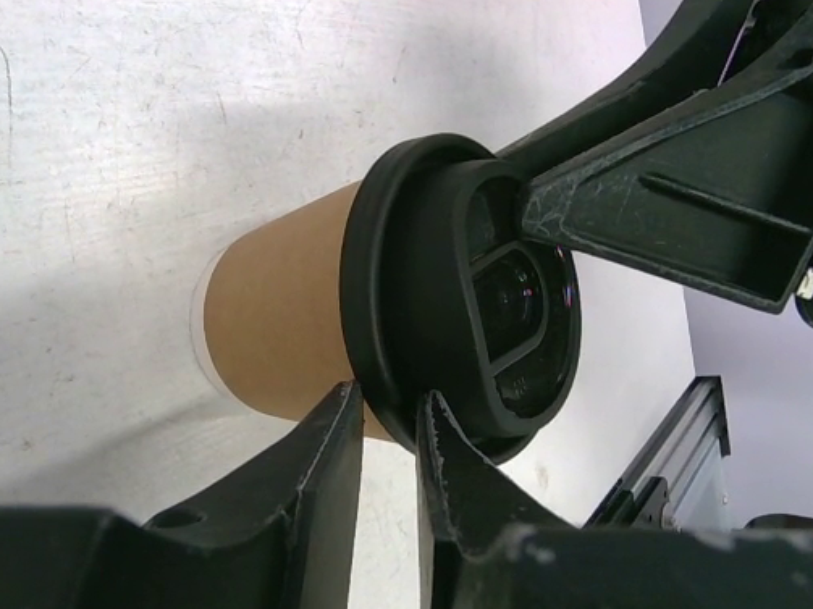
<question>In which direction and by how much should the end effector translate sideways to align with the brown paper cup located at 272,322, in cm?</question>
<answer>3.3 left</answer>
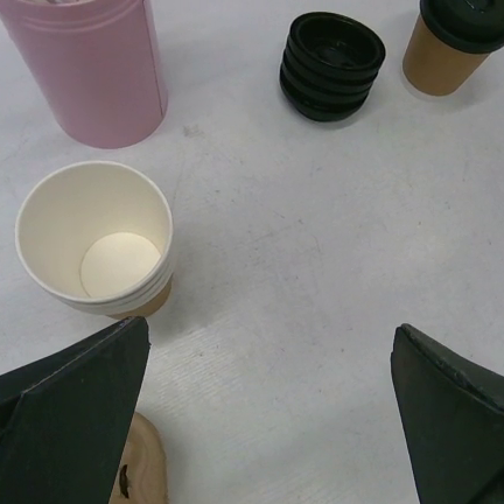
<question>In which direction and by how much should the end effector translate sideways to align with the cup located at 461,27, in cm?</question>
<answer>15.2 right</answer>
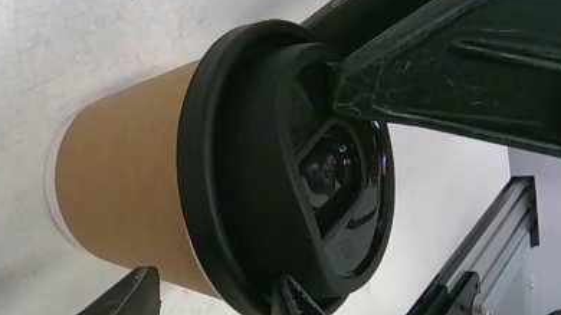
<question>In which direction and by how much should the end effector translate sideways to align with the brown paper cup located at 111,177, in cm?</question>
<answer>3.2 left</answer>
